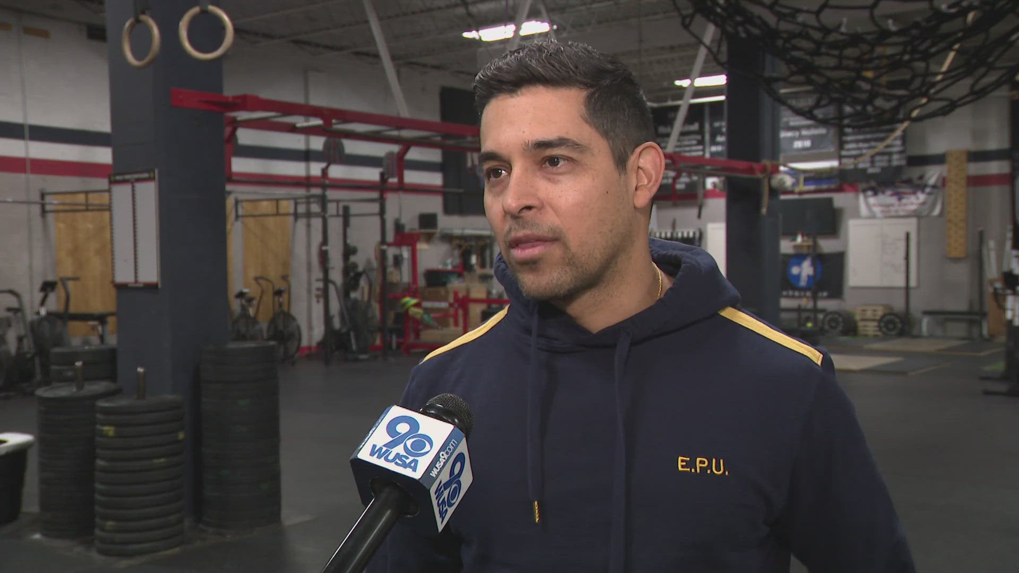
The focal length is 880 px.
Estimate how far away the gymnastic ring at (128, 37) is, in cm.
360.9
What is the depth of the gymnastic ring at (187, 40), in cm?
363.3
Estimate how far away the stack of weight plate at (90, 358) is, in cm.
479.3
